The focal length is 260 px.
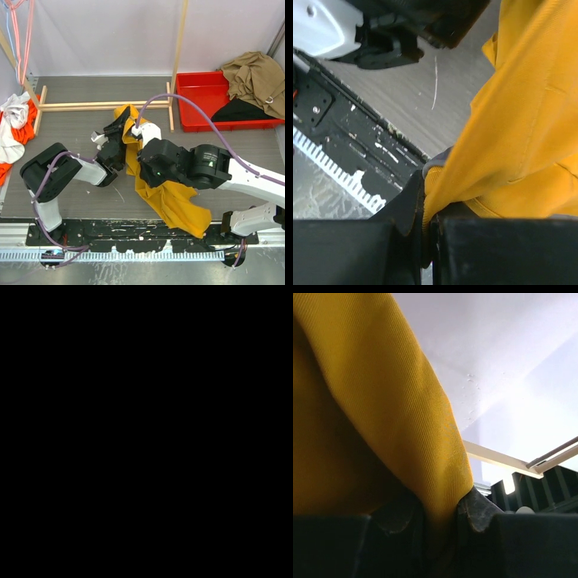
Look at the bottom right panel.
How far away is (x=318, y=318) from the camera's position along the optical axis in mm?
99

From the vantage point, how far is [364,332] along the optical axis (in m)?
0.102

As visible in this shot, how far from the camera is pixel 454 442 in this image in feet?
0.336

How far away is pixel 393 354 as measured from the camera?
0.100 meters

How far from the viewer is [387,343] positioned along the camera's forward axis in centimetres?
10.1

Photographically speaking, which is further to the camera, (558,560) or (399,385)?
(399,385)

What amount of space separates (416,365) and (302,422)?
60mm

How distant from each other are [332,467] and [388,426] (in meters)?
0.042

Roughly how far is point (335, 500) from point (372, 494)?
1.8cm

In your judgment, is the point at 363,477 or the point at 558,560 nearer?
the point at 558,560

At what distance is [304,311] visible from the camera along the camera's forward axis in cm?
9.8

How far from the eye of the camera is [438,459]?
96mm

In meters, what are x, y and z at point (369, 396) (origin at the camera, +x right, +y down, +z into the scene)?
(-0.026, -0.016, 0.104)

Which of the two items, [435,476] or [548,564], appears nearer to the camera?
[548,564]

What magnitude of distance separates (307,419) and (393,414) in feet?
0.149

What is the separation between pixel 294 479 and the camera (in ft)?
0.392

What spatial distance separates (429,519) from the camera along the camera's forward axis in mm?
93

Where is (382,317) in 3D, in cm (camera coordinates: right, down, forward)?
(-2.1, -4.6, 10.1)

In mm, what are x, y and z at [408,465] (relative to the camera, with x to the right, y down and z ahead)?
(-10, 11, 99)
